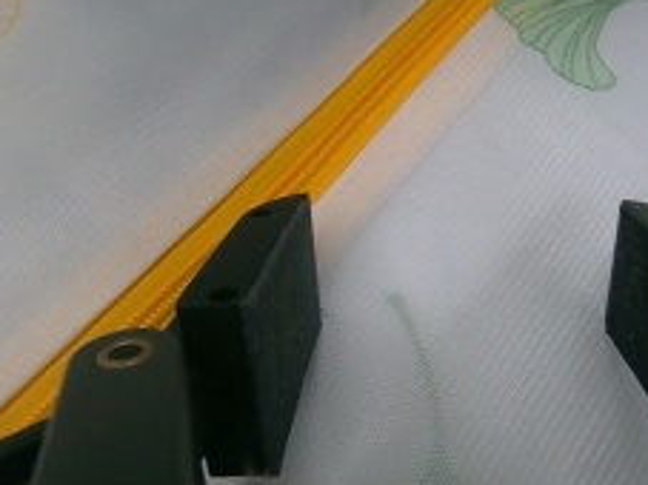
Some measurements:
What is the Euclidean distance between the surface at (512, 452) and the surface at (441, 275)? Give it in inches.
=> approximately 1.3 inches
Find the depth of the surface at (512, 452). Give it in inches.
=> approximately 3.8 inches
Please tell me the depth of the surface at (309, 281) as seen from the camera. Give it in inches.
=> approximately 3.6 inches
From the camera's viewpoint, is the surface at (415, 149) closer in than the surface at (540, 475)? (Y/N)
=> N
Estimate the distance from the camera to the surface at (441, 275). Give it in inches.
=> approximately 4.3 inches
